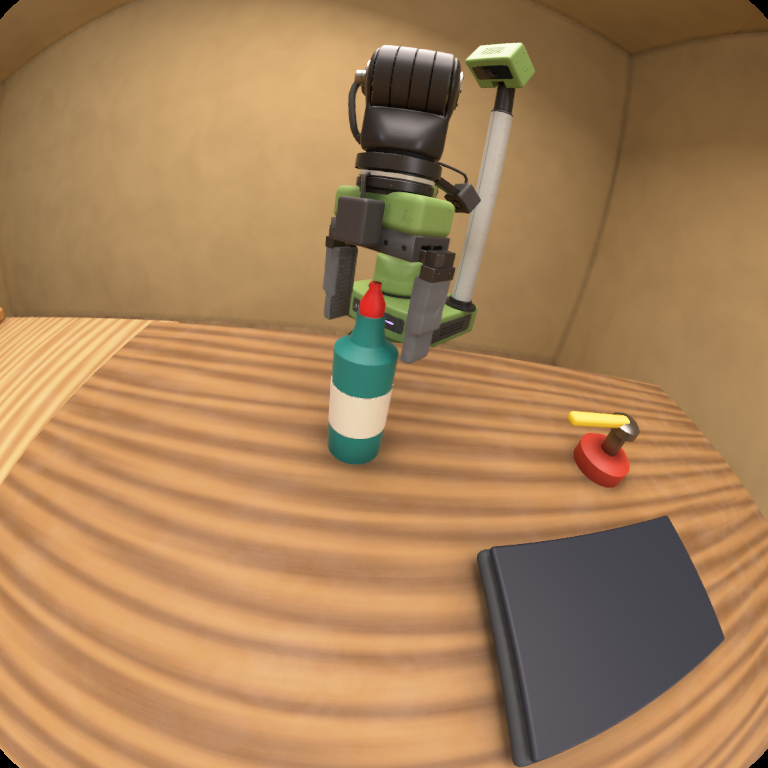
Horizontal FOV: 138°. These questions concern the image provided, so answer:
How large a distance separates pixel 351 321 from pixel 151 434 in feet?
7.019

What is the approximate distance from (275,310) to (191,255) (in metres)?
0.820

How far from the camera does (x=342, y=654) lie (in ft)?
0.567

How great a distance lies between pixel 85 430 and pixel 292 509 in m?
0.304

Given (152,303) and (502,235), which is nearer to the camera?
(502,235)

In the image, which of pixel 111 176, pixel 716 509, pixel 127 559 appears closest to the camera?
pixel 127 559

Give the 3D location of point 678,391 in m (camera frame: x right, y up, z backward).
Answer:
(1.685, -0.043, -1.278)

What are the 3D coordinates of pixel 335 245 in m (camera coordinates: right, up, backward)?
(-0.045, 0.130, -0.278)

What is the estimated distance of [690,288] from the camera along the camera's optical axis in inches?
46.08

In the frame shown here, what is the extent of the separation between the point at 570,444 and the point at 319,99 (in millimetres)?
2285

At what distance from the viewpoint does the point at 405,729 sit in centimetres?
12.6

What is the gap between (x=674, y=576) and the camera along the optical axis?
0.192 meters

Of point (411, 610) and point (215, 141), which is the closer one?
point (411, 610)

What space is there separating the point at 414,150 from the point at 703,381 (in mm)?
1927

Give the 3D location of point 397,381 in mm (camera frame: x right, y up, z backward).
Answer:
(20, 4, -484)

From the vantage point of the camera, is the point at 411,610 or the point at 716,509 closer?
the point at 411,610

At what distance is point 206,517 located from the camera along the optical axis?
24.6 cm

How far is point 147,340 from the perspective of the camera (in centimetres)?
47.4

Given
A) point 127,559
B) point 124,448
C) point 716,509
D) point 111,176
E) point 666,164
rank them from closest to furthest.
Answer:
point 127,559 → point 124,448 → point 716,509 → point 666,164 → point 111,176

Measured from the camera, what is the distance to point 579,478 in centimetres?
35.7

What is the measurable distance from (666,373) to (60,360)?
8.299 ft

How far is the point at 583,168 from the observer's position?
167.5cm

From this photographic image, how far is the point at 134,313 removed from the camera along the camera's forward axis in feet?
7.189
